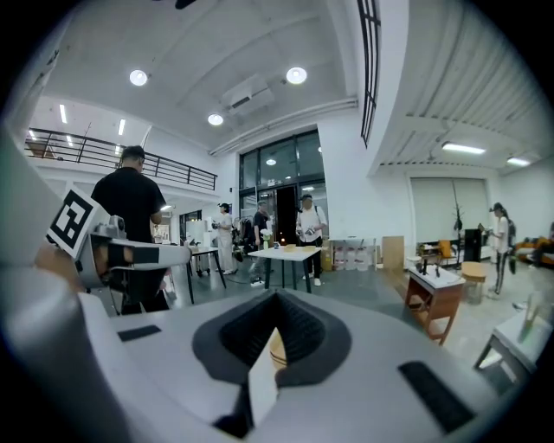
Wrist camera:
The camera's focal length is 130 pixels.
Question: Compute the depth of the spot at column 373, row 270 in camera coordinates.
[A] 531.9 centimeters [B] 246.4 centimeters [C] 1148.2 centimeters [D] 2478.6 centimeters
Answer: [B] 246.4 centimeters

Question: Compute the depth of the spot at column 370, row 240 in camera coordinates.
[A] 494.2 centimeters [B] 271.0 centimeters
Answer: [B] 271.0 centimeters

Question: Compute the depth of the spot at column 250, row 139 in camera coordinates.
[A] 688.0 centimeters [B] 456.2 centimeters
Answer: [B] 456.2 centimeters

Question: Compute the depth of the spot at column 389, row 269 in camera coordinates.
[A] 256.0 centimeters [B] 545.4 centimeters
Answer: [A] 256.0 centimeters

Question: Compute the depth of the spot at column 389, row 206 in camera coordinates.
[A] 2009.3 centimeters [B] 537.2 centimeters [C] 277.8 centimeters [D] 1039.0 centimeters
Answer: [C] 277.8 centimeters

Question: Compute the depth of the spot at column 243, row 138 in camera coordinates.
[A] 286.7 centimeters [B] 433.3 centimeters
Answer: [B] 433.3 centimeters

